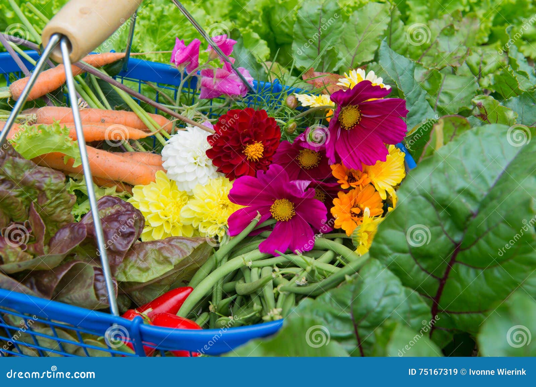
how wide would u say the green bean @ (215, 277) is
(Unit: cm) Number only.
0.8

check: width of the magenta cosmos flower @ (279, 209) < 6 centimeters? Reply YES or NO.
NO

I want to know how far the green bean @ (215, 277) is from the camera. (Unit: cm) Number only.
56.2

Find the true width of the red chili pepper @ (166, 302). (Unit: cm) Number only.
1.9

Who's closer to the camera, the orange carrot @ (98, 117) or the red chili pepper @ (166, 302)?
red chili pepper

